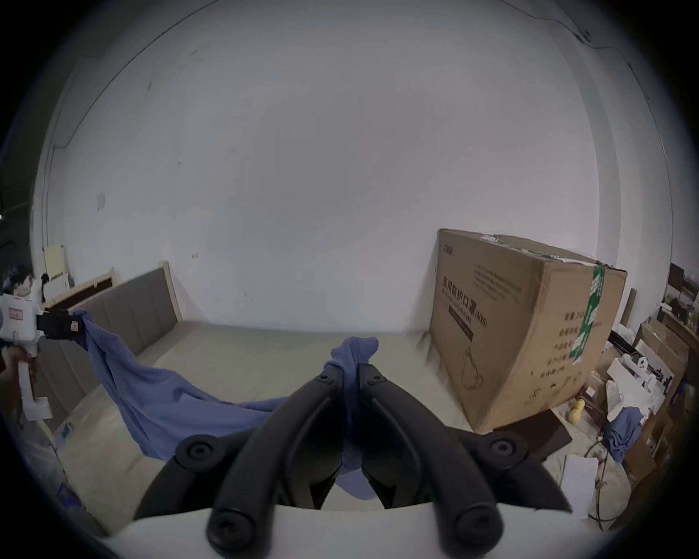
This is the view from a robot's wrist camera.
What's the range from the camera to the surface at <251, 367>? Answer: I'd estimate 71.1 centimeters.
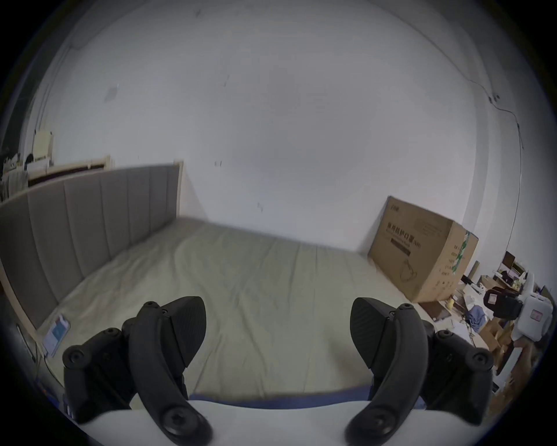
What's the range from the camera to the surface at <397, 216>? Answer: I'd estimate 96.3 centimeters.
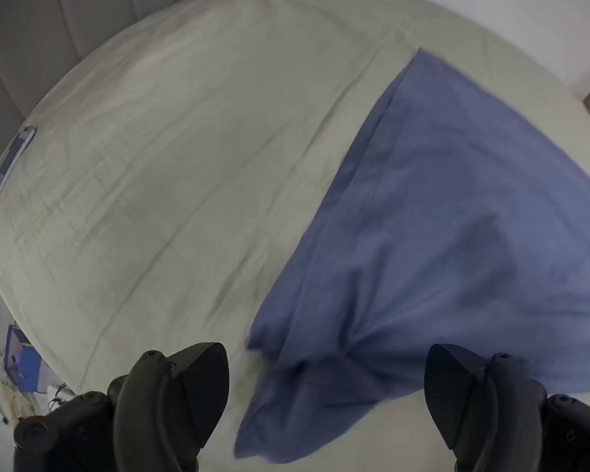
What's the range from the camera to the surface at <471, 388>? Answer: I'd estimate 5.7 centimeters.
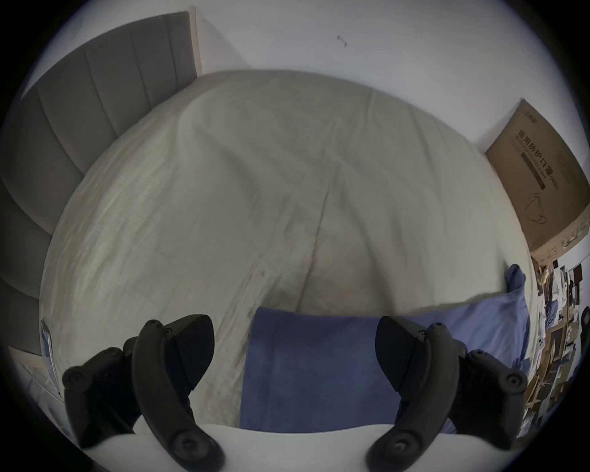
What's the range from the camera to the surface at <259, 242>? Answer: I'd estimate 16.0 centimeters.
